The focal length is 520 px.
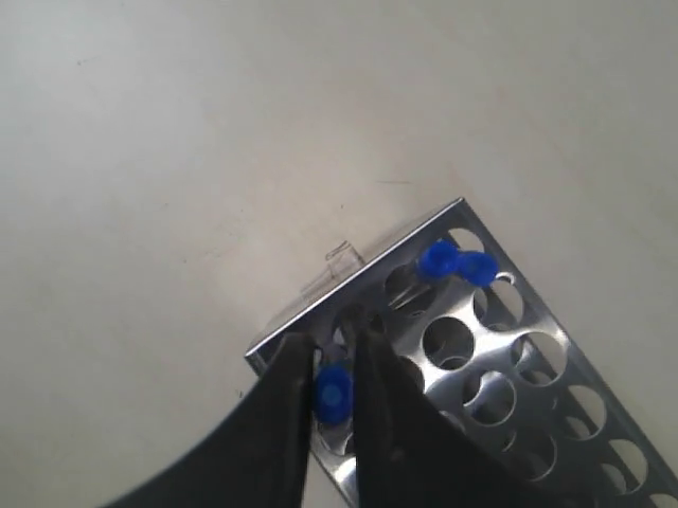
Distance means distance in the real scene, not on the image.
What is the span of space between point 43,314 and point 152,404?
0.233ft

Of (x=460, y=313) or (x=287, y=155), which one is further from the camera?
(x=287, y=155)

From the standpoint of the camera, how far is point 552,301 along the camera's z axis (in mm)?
299

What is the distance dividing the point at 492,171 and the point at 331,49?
0.118 metres

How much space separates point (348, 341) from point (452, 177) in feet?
0.463

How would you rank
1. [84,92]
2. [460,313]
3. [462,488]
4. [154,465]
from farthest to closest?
[84,92] > [154,465] > [460,313] > [462,488]

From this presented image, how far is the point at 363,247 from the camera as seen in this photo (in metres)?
0.290

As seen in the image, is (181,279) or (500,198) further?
(500,198)

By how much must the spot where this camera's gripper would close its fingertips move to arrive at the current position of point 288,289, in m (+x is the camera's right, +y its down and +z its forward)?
(-0.026, -0.001, 0.162)

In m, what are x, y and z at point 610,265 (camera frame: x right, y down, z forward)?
(0.159, 0.019, 0.306)

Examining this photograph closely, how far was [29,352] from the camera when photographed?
0.863 ft

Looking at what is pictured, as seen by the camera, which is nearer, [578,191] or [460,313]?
[460,313]

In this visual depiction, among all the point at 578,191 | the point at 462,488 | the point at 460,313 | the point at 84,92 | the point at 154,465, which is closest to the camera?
the point at 462,488

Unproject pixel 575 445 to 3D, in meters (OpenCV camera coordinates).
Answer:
(0.092, 0.082, 0.204)

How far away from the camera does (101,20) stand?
0.293 meters

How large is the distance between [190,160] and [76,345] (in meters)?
0.111

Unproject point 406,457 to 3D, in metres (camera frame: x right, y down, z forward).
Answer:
(0.009, 0.030, 0.071)

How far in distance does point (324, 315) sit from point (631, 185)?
0.222 m

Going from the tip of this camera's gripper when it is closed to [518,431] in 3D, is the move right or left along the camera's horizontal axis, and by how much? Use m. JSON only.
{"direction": "right", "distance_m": 0.070}

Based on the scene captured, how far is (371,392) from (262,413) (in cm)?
2.0

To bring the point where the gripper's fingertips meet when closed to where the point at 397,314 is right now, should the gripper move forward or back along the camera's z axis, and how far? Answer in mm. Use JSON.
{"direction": "forward", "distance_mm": 83}

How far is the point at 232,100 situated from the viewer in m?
0.294

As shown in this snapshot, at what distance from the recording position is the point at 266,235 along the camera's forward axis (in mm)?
285

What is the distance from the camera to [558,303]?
299 mm

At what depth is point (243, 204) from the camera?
286 mm

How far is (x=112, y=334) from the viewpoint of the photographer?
0.269 meters

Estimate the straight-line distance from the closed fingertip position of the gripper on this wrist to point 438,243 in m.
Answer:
0.072
